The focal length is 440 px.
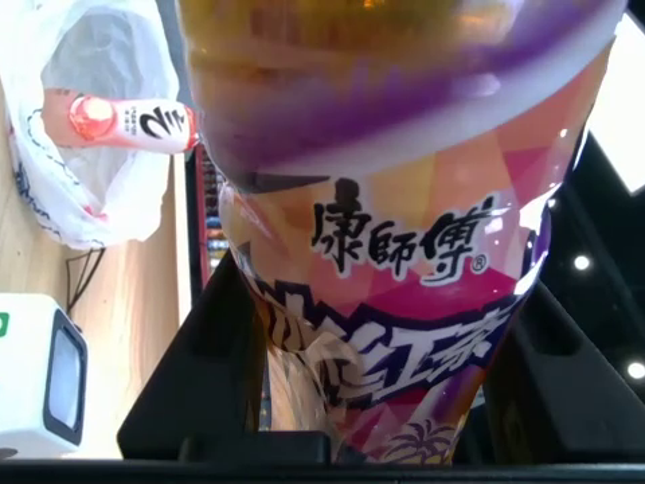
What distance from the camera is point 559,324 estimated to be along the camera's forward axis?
0.085 m

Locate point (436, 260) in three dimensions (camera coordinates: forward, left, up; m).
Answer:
(0.066, -0.017, -0.003)

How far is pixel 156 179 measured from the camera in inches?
25.28

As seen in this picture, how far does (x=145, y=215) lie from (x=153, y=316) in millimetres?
229

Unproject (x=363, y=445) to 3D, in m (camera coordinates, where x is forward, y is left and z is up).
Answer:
(0.092, -0.009, -0.043)

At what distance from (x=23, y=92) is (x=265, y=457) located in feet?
1.482

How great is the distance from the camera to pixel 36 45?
0.408 m

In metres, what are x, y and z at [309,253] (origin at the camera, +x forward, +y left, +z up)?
(0.068, 0.002, -0.002)

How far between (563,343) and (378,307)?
39 mm

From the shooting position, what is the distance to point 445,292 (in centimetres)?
7.0

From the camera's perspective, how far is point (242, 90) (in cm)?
5.9

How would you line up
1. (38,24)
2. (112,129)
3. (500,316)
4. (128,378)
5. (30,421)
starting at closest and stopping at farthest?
(500,316)
(30,421)
(38,24)
(112,129)
(128,378)

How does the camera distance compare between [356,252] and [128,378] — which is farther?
[128,378]

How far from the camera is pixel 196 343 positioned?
0.274 ft

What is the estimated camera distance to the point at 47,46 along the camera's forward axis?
0.424 meters

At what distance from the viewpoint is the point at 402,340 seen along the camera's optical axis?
2.92 inches

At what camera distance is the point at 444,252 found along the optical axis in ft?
0.216

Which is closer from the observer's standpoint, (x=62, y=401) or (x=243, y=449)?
(x=243, y=449)

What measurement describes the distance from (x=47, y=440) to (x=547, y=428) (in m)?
0.331

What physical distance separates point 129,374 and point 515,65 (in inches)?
29.73

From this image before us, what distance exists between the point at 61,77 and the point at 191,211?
0.319 meters

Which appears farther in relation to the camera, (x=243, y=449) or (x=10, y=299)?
(x=10, y=299)

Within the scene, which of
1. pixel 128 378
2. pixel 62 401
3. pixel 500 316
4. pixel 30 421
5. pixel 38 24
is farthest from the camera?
pixel 128 378
